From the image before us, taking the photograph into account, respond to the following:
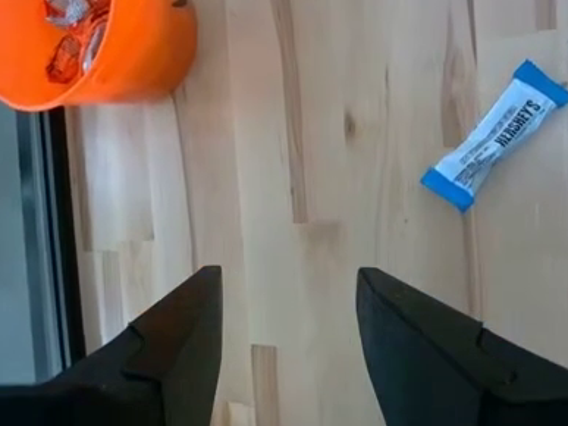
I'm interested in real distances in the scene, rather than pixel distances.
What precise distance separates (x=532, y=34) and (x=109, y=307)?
40.0 centimetres

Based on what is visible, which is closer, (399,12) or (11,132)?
(399,12)

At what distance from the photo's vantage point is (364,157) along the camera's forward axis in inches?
13.35

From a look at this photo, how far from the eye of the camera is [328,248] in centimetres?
35.5

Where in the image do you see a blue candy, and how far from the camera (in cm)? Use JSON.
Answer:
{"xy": [496, 134], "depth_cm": 29.5}

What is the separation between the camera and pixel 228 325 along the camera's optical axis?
0.393 m

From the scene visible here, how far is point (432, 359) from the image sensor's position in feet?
0.241

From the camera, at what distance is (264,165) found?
36.8cm

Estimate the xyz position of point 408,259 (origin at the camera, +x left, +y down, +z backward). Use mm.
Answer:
(-84, 31, -334)

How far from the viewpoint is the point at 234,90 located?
37.3 centimetres

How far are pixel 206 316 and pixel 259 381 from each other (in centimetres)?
32.8

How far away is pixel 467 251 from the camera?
31.9 centimetres

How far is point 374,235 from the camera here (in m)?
0.341

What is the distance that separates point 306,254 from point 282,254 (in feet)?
0.063

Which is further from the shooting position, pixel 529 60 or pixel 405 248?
pixel 405 248

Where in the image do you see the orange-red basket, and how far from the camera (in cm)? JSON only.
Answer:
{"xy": [79, 16], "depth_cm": 33.2}

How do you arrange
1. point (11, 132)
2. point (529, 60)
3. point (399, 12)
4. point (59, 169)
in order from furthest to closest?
1. point (11, 132)
2. point (59, 169)
3. point (399, 12)
4. point (529, 60)

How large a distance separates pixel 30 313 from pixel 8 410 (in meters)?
1.961

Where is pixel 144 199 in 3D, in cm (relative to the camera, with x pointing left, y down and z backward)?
(12.5, -1.2, -41.5)
